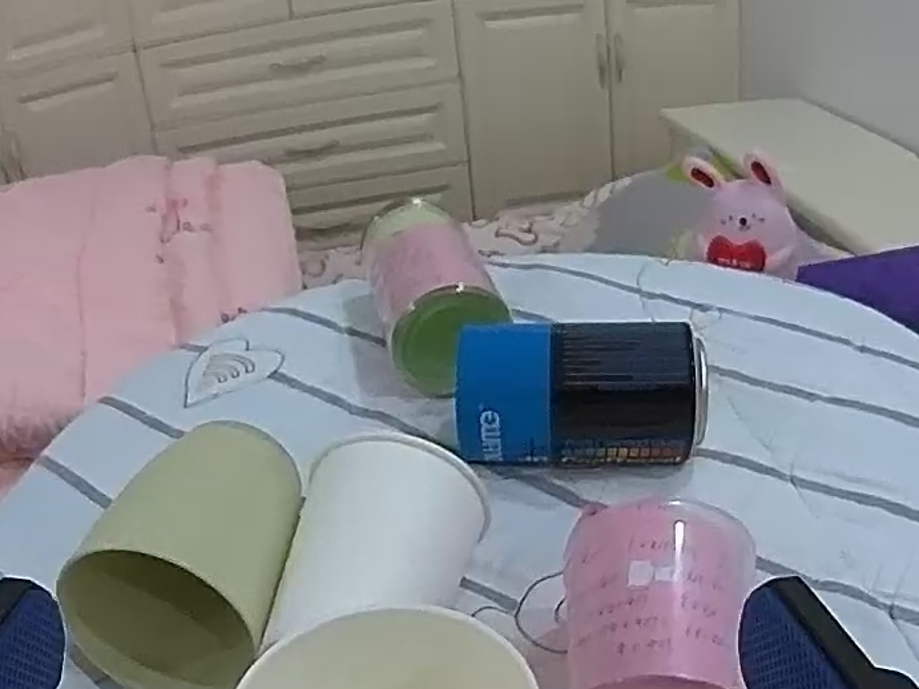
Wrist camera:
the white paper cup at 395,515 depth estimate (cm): 27.3
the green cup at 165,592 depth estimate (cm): 32.1
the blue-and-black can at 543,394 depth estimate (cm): 34.6
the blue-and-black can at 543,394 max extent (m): 0.108
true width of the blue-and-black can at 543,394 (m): 0.062
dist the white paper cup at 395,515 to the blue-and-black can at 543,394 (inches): 4.1
